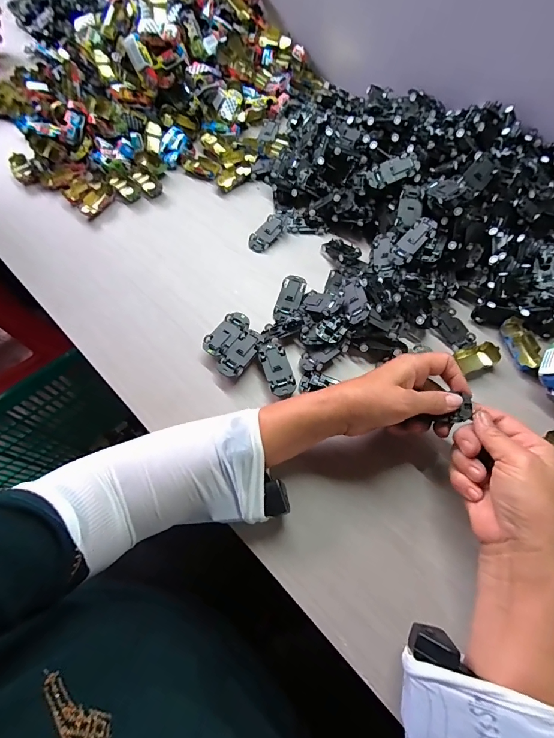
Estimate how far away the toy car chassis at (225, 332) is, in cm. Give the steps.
Edge pixels: (205, 352), (245, 315)
Physical size ≈ 6.5 cm
Size in pixels = √((245 − 205)² + (352 − 315)²) = 54 px
Focal length ≈ 360 px
Distance from the camera = focal length × physical size ÷ size in pixels = 360 × 6.5 ÷ 54 = 43.3 cm
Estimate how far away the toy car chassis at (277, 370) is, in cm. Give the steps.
Edge pixels: (266, 343), (288, 397)
Physical size ≈ 6.7 cm
Size in pixels = √((288 − 266)² + (397 − 343)²) = 58 px
Distance from the camera = focal length × physical size ÷ size in pixels = 360 × 6.7 ÷ 58 = 41.6 cm
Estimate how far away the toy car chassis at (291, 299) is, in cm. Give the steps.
Edge pixels: (295, 275), (279, 322)
Physical size ≈ 6.3 cm
Size in pixels = √((295 − 279)² + (322 − 275)²) = 50 px
Distance from the camera = focal length × physical size ÷ size in pixels = 360 × 6.3 ÷ 50 = 45.4 cm
